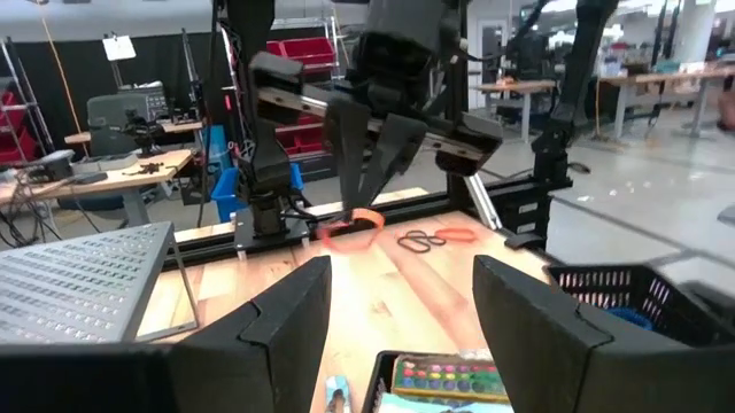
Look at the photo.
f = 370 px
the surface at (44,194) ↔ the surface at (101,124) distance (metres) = 0.9
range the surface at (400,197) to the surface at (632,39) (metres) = 5.3
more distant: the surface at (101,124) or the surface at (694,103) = surface at (694,103)
